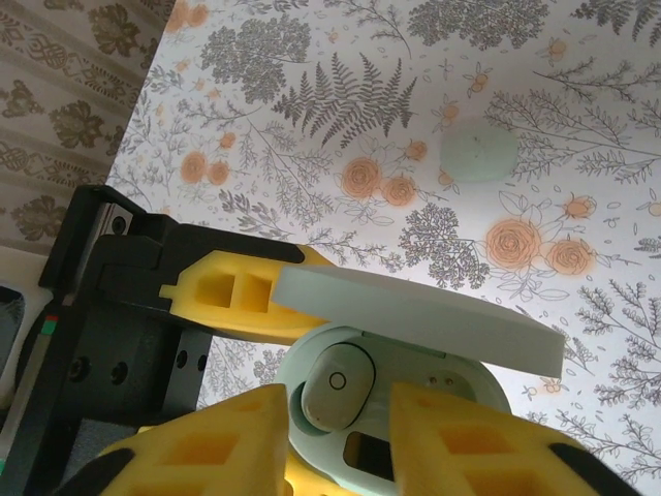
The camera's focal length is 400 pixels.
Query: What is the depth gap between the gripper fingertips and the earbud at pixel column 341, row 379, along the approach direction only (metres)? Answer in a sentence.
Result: The approach-axis offset between the TCP and the earbud at pixel column 341, row 379 is 0.006 metres.
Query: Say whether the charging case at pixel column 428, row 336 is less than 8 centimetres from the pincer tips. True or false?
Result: true
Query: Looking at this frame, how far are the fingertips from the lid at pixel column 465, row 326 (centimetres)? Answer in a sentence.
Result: The gap from the gripper tips to the lid at pixel column 465, row 326 is around 4.2 centimetres.
